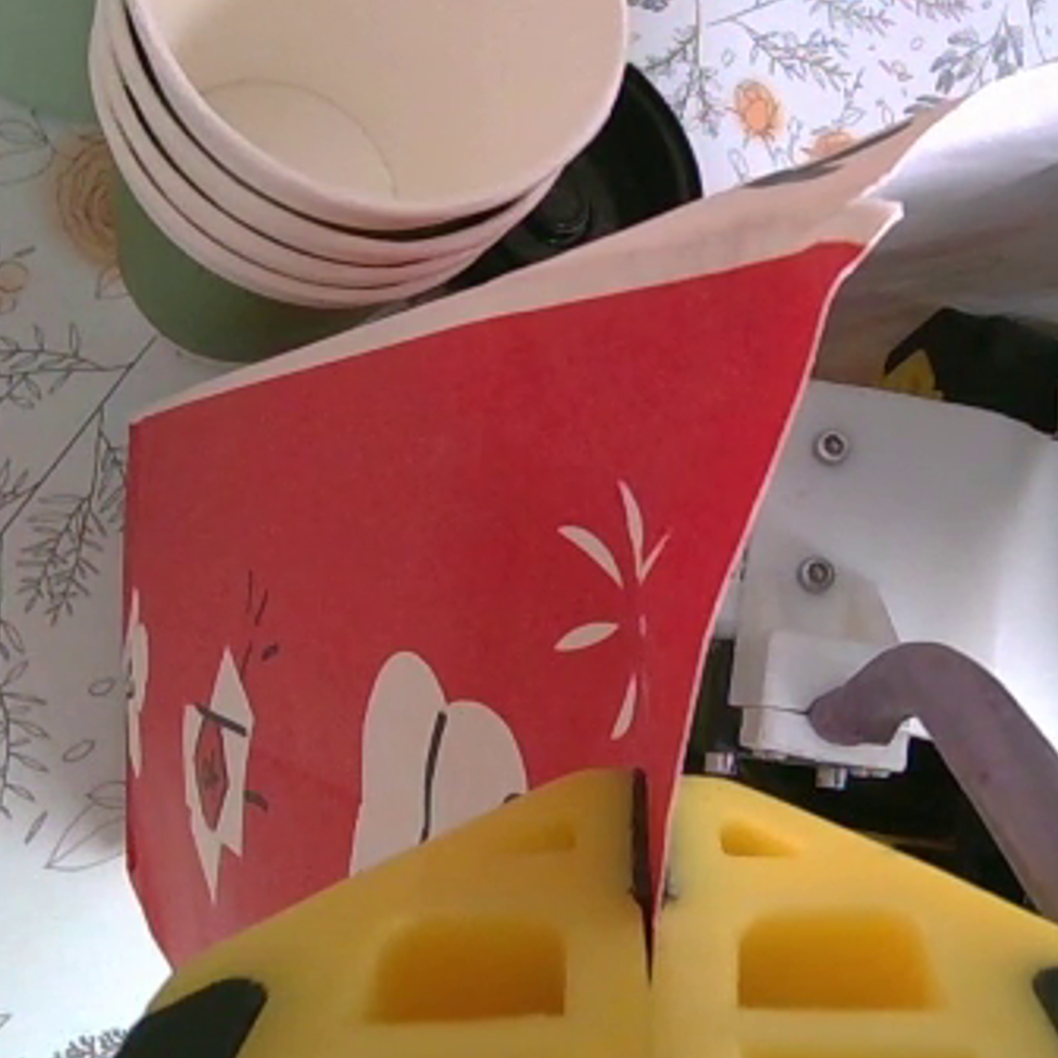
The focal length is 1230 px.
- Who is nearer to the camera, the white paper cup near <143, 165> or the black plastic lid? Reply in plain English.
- The white paper cup is closer.
